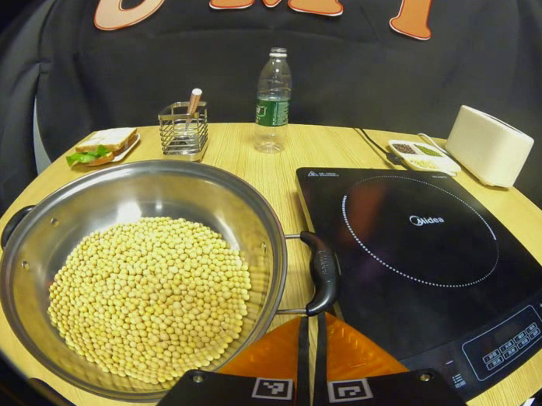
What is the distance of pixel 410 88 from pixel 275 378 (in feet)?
2.573

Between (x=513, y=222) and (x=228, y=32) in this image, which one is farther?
(x=228, y=32)

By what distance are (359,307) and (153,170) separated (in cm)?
27.5

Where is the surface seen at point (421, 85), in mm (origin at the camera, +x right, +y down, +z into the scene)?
(427, -400, 555)

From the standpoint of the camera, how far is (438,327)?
13.3 centimetres

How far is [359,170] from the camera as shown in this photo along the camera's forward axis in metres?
0.334

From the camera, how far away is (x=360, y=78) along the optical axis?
1.865 ft

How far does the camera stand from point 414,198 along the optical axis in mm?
278

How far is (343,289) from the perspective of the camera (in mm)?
175

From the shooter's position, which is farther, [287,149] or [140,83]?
[140,83]

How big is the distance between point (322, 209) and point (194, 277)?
154 mm

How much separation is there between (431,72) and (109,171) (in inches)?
31.96

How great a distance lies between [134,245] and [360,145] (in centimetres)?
50.7

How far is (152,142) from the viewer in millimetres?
530

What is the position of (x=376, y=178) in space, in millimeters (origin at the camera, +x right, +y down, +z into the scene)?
(145, -39, 318)

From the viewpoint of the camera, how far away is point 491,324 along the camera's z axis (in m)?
0.121

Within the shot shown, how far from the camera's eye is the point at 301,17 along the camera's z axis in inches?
18.17

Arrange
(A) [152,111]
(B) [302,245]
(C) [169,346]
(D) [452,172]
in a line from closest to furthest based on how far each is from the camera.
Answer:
(C) [169,346] → (B) [302,245] → (D) [452,172] → (A) [152,111]

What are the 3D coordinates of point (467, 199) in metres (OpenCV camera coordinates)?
(0.284, -0.003, 0.279)

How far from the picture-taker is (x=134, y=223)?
0.911 feet

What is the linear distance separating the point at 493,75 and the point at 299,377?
957 millimetres

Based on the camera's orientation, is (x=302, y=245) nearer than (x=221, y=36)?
Yes

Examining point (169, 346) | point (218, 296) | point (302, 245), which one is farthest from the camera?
point (302, 245)
